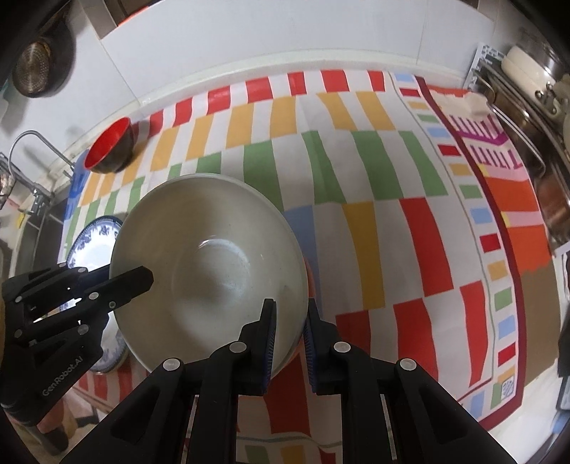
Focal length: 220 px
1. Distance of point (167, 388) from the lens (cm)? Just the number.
5.2
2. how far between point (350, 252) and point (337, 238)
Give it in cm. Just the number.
1.8
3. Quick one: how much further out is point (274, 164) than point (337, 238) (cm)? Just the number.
4.1
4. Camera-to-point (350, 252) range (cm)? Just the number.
20.7
